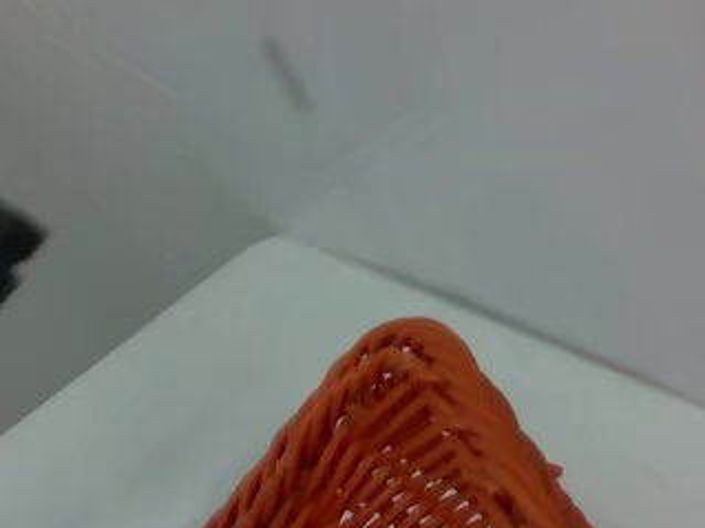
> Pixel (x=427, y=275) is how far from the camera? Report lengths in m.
It's about 0.719 metres away.
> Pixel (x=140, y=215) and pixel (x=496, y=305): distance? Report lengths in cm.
Somewhere around 44.4 centimetres.
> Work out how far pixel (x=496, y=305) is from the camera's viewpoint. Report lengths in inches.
Its depth is about 26.3 inches.
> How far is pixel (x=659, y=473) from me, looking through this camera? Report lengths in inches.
Somewhere near 21.4 inches.
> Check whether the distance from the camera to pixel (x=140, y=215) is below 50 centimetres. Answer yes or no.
no
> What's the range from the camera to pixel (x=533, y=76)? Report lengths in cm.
About 49.2 centimetres.
